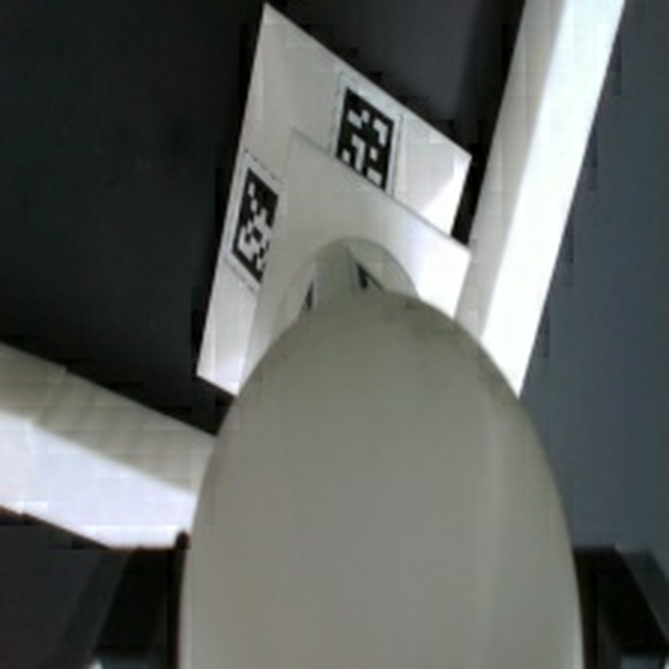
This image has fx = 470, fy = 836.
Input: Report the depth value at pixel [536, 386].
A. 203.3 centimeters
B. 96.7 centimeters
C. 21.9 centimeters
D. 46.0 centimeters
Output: C
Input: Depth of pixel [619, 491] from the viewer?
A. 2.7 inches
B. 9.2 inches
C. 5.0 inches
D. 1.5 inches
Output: B
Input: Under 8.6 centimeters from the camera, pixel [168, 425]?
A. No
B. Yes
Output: A
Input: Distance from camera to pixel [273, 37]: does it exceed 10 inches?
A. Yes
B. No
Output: B
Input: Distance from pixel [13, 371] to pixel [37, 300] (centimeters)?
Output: 1.8 centimeters
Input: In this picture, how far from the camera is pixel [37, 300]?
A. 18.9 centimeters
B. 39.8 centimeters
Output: A
